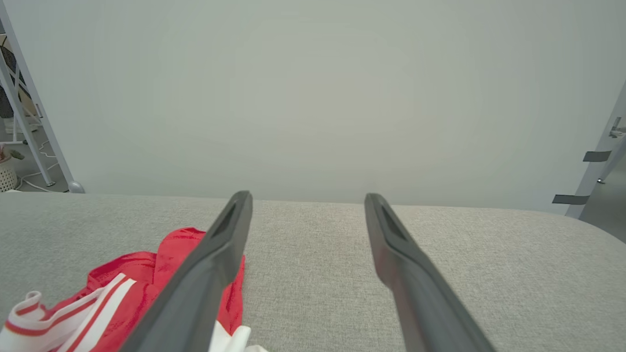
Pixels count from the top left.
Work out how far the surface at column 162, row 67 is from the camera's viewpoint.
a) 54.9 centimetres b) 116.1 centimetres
a
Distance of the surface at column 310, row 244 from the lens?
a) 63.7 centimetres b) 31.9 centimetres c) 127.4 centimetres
b
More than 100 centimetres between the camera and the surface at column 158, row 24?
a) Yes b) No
b
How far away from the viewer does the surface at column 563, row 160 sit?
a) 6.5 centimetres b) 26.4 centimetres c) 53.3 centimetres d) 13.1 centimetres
c
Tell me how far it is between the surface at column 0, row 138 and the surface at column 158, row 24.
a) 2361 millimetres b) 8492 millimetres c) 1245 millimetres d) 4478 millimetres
a
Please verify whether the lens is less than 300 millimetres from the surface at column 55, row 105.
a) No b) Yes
a
